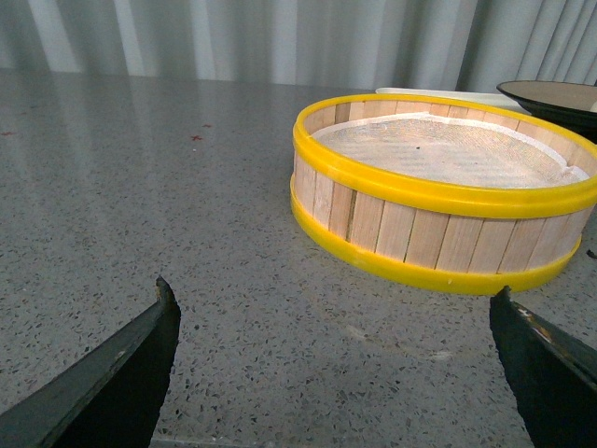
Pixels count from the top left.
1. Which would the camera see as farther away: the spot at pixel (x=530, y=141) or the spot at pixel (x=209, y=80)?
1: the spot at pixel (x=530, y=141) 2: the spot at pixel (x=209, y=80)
2: the spot at pixel (x=209, y=80)
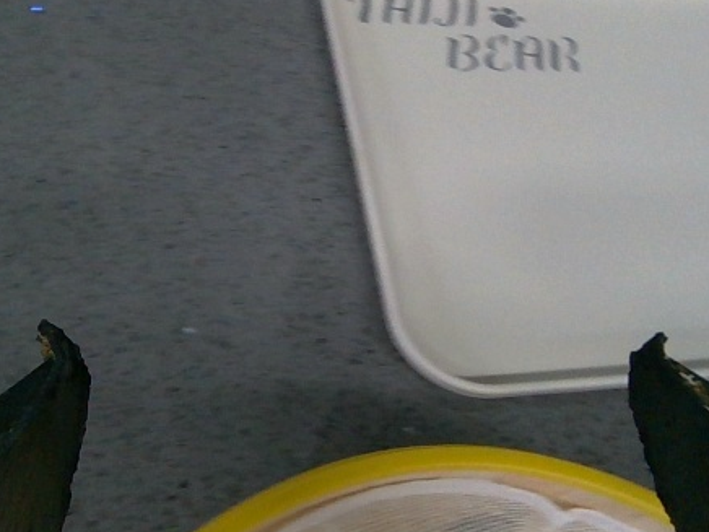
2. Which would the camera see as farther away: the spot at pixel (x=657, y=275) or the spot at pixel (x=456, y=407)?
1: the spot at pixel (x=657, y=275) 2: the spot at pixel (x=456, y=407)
1: the spot at pixel (x=657, y=275)
